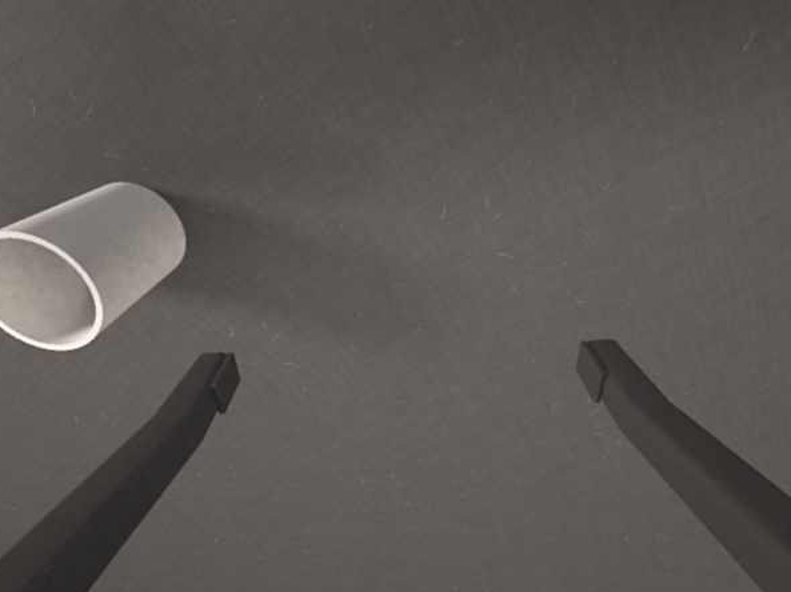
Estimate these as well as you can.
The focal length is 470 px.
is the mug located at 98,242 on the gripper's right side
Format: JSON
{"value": false}
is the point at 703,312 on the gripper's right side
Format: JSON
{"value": true}
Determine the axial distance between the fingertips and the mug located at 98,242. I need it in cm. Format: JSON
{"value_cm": 12.6}
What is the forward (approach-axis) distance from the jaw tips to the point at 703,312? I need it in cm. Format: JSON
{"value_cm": 17.8}
